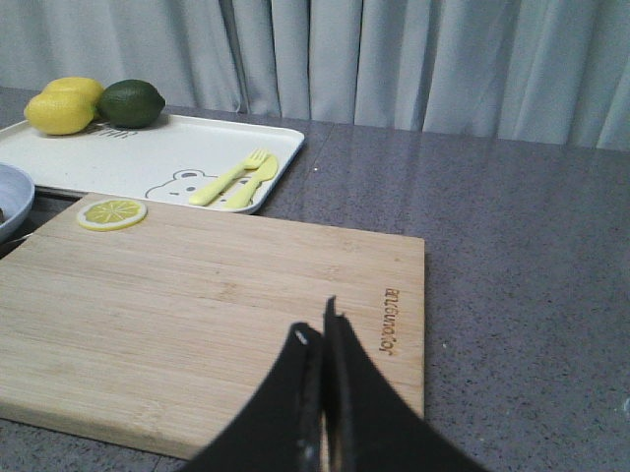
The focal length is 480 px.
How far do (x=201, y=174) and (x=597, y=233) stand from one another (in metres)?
0.431

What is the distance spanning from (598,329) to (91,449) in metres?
0.348

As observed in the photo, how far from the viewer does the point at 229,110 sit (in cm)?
80.9

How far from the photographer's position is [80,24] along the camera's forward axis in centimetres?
79.0

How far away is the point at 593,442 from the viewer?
0.908ft

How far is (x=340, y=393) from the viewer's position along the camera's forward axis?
0.266 ft

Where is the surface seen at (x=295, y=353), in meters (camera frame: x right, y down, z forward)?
(-0.003, 0.025, 0.095)

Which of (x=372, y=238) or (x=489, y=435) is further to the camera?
(x=372, y=238)

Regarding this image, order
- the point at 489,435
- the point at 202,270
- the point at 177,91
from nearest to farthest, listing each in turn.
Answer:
the point at 489,435 → the point at 202,270 → the point at 177,91

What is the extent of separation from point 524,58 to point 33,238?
25.21 inches

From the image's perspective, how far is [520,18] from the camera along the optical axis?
0.662m

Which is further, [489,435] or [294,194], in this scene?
[294,194]

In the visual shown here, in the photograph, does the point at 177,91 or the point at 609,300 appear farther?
the point at 177,91

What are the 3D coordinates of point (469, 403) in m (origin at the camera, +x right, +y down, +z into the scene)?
(0.095, 0.109, 0.296)

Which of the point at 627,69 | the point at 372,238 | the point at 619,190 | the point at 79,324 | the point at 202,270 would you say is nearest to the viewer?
the point at 79,324

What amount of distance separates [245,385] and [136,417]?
0.059m

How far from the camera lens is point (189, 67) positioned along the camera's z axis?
0.798m

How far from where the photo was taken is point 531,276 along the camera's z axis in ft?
1.380

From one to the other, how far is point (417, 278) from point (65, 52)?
2.433ft

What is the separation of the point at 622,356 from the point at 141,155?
53.6cm

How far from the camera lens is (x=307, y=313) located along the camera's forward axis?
0.338 metres

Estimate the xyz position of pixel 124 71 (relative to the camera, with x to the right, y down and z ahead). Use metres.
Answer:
(-0.313, -0.257, 0.816)

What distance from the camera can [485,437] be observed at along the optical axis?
27.7cm
